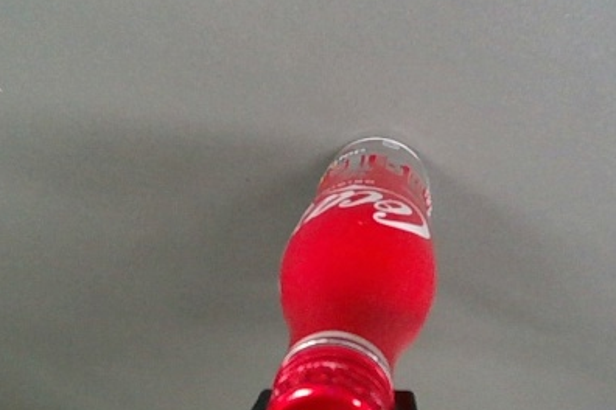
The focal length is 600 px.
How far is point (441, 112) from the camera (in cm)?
28.4
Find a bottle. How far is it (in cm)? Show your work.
Location: (360, 250)
Edge pixels: (282, 303), (426, 318)
Size in the image = √((426 - 282)² + (318 - 303)²) = 145 px
Physical size ≈ 4.0 cm
Depth = focal length · physical size / size in the image = 600 · 4.0 / 145 = 16.6 cm
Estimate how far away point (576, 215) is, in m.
0.296
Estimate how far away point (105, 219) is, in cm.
31.8
